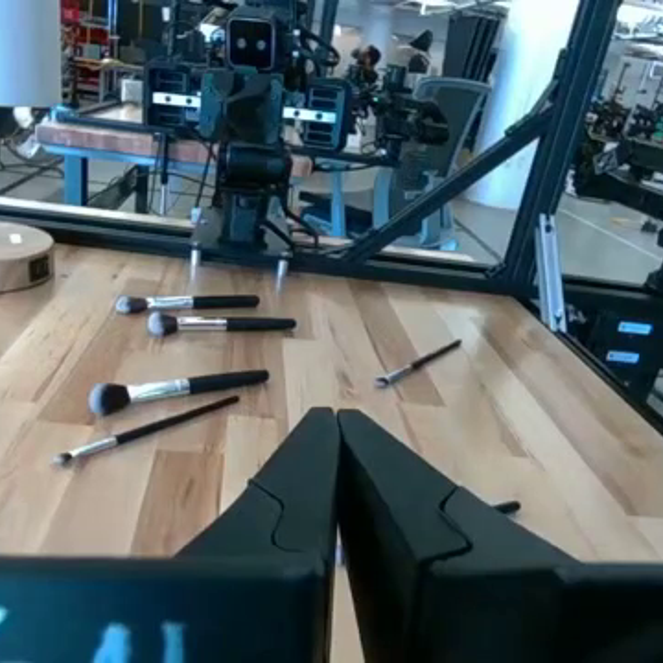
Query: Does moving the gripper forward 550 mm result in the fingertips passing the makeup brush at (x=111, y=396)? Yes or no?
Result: yes
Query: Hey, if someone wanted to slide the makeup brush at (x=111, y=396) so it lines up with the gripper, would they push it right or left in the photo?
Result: right
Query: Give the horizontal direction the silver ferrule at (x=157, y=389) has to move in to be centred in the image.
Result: right
